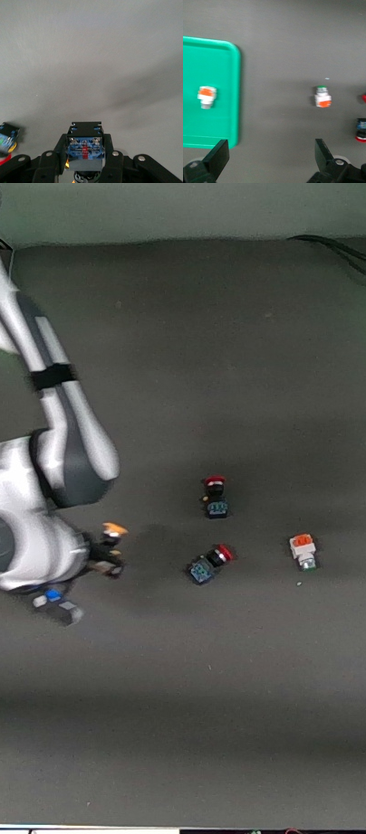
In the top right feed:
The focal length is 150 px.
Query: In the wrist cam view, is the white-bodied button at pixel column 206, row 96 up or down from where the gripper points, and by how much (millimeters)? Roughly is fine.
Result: up by 29 mm
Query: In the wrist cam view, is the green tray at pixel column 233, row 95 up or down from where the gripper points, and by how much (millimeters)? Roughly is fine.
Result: up by 33 mm
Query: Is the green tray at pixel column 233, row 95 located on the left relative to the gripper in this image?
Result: yep
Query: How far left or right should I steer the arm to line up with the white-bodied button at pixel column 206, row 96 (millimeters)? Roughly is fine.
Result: left by 203 mm
